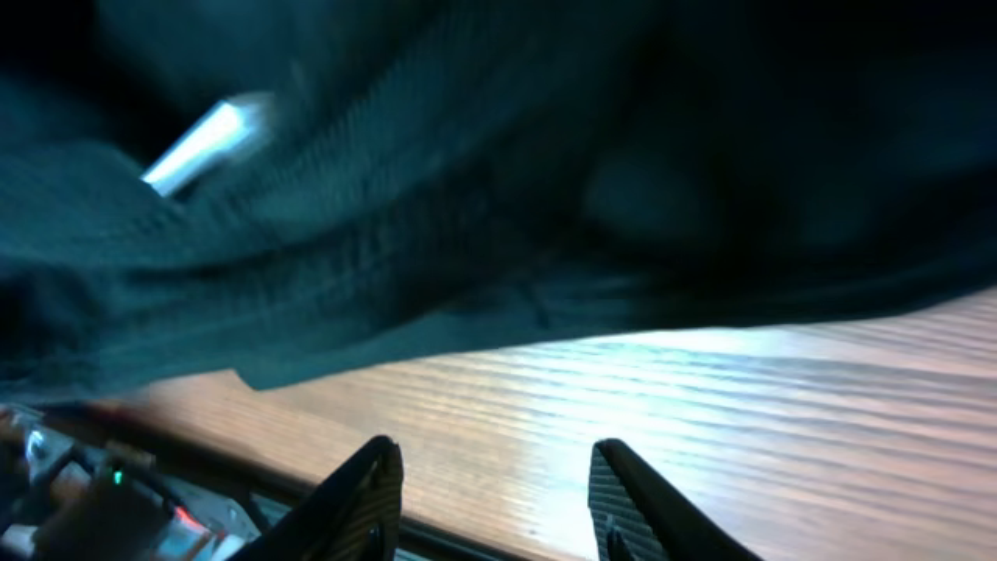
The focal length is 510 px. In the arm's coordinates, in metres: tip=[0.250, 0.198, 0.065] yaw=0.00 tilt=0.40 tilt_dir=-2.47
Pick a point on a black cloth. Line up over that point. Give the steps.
Black cloth: at (552, 170)
Going straight down, the gripper lands at: (574, 248)
Error right in the image ≈ -0.009 m
Error up in the image ≈ 0.023 m
Image right, in the arm's axes = (cos(yaw), sin(yaw)) = (cos(0.00), sin(0.00)) = (1.000, 0.000)
Image up, in the arm's axes = (-sin(yaw), cos(yaw)) = (0.000, 1.000)
Move = error right × image right + error up × image up = -0.009 × (1.000, 0.000) + 0.023 × (0.000, 1.000) = (-0.009, 0.023) m
Target = tip + move = (0.250, 0.198) + (-0.009, 0.023) = (0.241, 0.221) m
Length of the move = √((-0.009)² + 0.023²) = 0.025 m
Lined up before moving (within 0.02 m)? 0.025 ≥ 0.02, so no
